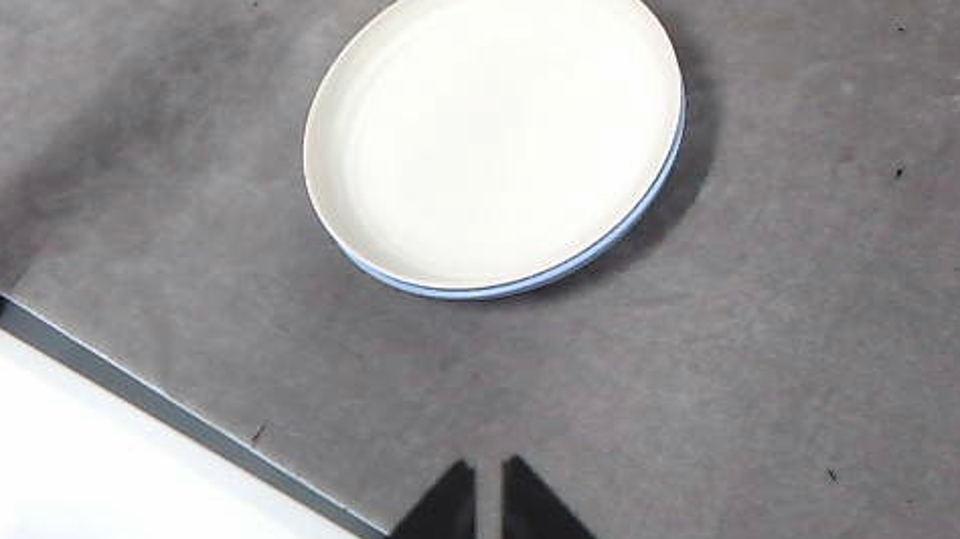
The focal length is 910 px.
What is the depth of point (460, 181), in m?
0.488
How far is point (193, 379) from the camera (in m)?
0.486
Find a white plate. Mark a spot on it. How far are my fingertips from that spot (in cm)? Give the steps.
Where the fingertips would meet: pixel (491, 489), depth ≈ 12.3 cm
White plate: pixel (497, 126), depth ≈ 49.9 cm
Ahead = object depth − fingertip depth = 49.9 − 12.3 = 37.6 cm
Right of the fingertips ≈ 0.6 cm
Down from the fingertips ≈ -10.8 cm
Straight-line distance = √(ahead² + right² + down²) = √(37.6² + 0.6² + (-10.8)²) = 39.1 cm
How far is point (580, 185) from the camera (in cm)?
46.0
